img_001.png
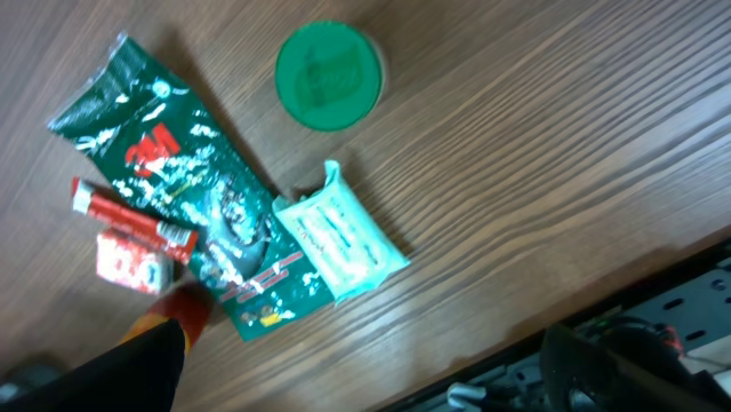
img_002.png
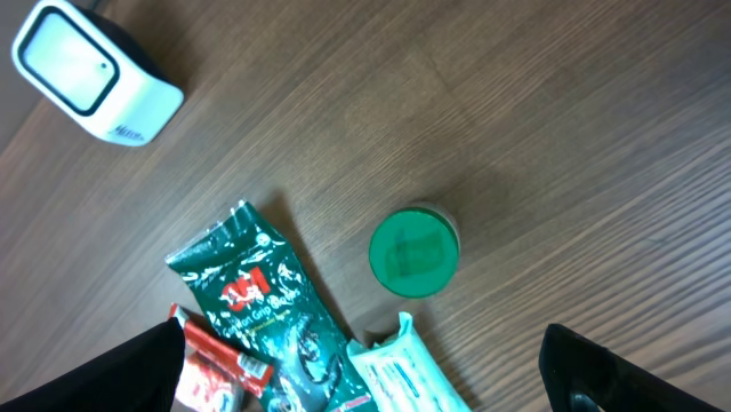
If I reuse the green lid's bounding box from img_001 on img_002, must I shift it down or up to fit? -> down
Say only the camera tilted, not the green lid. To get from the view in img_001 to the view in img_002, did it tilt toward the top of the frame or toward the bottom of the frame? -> toward the top of the frame
